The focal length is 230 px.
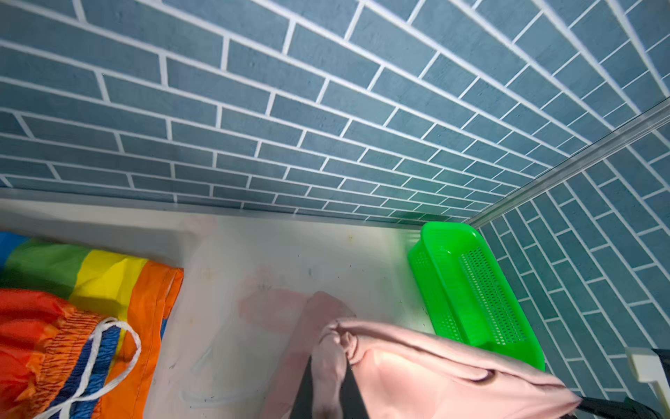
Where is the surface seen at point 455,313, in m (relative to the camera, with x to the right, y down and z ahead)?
(0.279, 0.176, 0.506)

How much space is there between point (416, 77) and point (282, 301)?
413mm

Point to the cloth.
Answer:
(417, 370)

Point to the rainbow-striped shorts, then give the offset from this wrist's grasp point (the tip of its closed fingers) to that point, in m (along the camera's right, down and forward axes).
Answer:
(72,308), offset (-0.282, 0.033, 0.165)

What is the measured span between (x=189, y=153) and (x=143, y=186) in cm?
11.7

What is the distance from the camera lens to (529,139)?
512mm

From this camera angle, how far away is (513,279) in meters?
0.735

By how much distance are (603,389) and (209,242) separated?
3.144 ft

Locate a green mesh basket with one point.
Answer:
[471,290]

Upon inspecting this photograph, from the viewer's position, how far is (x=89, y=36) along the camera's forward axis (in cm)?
23.3

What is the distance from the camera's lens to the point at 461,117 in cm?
41.6

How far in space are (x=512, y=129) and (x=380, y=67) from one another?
1.115ft

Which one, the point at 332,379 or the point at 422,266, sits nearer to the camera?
the point at 332,379

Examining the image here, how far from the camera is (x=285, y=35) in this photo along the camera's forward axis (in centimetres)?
26.3

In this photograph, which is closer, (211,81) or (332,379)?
(332,379)

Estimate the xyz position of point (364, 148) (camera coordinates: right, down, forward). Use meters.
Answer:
(0.070, -0.134, 0.435)

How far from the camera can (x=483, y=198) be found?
0.725 m

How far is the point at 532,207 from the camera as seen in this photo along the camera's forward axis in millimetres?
701

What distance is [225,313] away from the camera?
1.310 ft

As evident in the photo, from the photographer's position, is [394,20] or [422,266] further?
[422,266]
